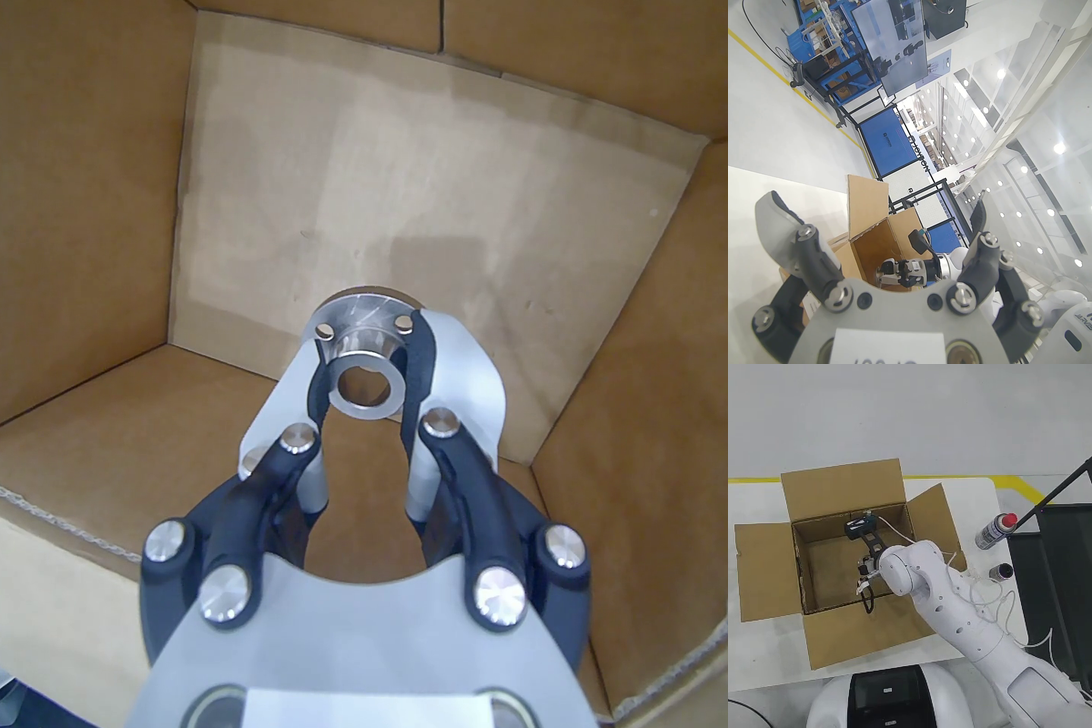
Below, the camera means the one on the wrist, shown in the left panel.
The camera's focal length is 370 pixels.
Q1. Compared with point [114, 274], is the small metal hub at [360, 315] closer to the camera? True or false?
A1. true

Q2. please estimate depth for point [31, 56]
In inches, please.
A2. The range from the camera to point [31, 56] is 5 in.

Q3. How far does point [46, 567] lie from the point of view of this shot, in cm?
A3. The estimated depth of point [46, 567] from the camera is 14 cm.

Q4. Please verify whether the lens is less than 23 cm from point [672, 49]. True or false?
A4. true

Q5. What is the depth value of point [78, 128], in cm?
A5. Measured from the camera, point [78, 128] is 15 cm away.

